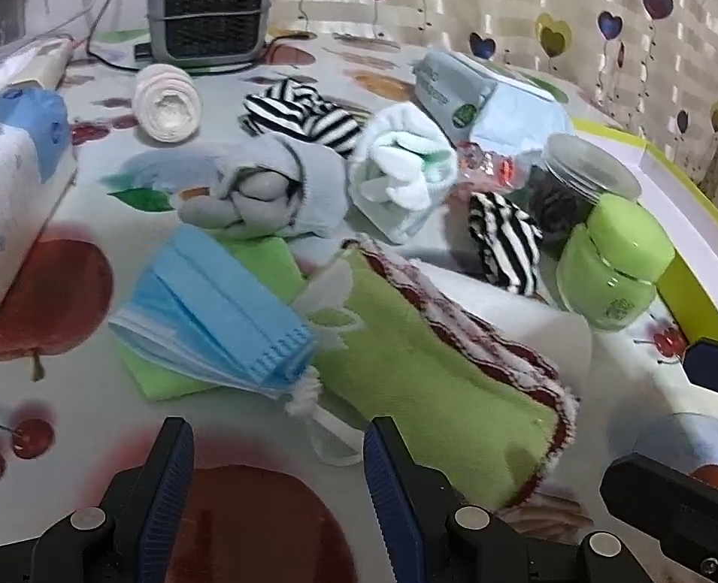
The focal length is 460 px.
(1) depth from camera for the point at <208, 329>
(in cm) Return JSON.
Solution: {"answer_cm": 14.3}
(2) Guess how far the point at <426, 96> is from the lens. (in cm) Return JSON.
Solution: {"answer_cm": 38.6}
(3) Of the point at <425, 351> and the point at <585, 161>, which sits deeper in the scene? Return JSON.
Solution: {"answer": "point at <585, 161>"}
